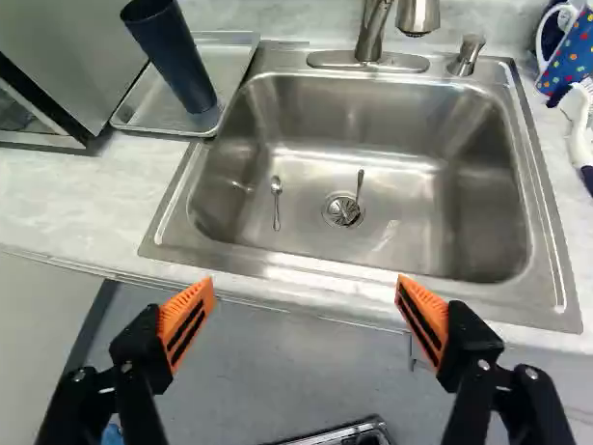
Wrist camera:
camera range to the drain @ (341, 209) - 24.2 inches
pixel (121, 414)/pixel (309, 238) closer to camera - Pixel (121, 414)
farther from camera (pixel (454, 260) vs pixel (94, 310)) - Pixel (94, 310)
